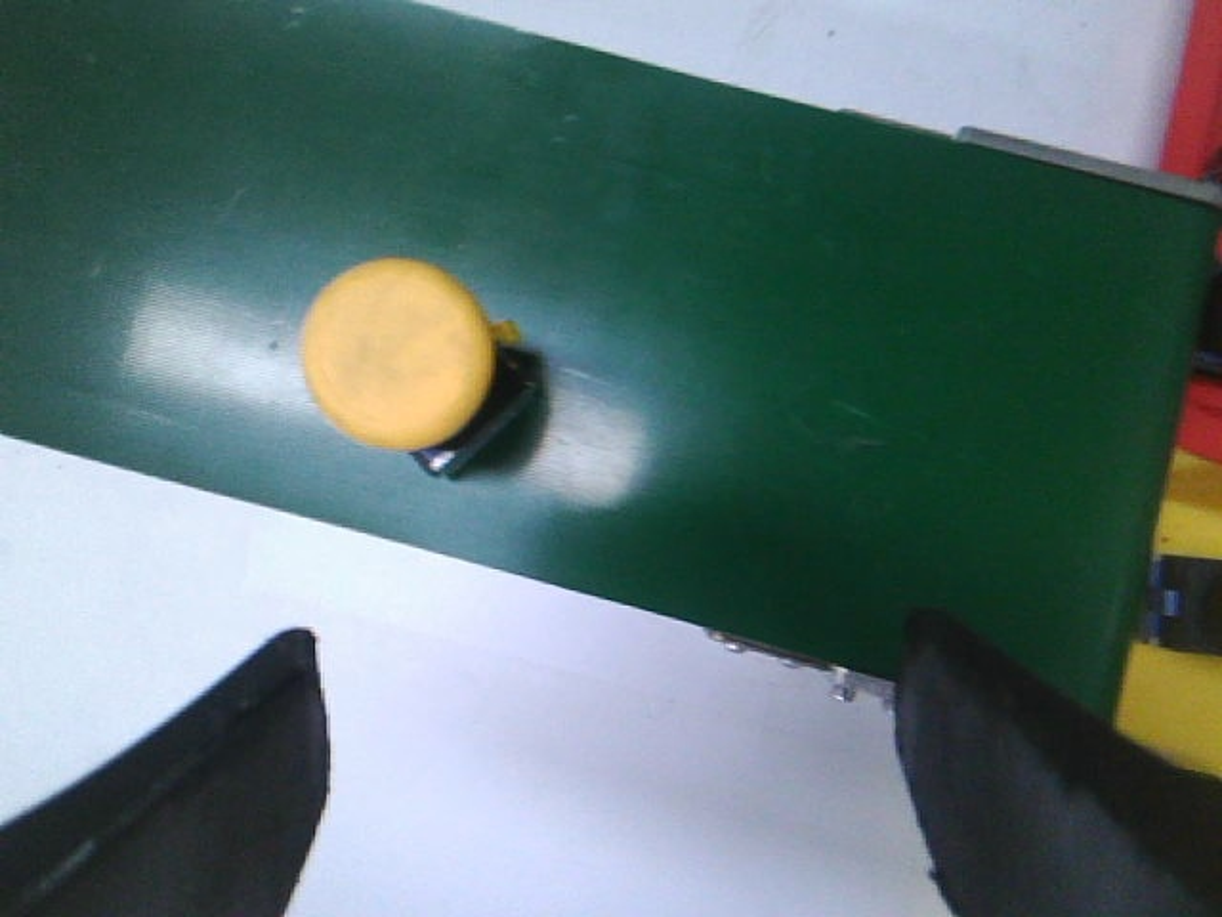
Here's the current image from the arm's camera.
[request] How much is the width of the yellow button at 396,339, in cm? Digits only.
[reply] 3.8
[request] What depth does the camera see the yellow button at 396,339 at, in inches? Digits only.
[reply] 7.3
